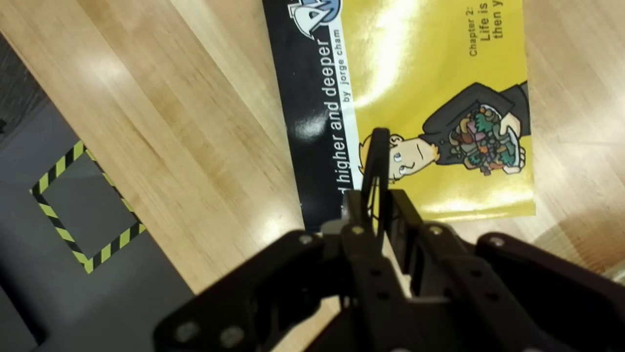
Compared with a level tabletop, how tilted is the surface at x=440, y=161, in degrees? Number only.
2
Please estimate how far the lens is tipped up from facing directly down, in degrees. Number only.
19
